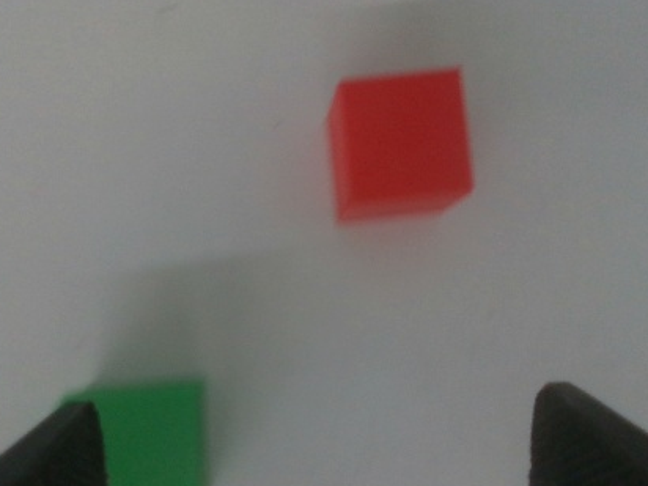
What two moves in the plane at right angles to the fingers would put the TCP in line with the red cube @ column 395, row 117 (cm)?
Right by 3.1 centimetres, up by 2.3 centimetres

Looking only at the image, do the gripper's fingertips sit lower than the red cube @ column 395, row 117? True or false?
True

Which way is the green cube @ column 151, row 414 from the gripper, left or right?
Left

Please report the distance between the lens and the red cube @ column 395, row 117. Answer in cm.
27.0 centimetres

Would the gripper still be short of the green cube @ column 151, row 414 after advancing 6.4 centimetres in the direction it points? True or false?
True

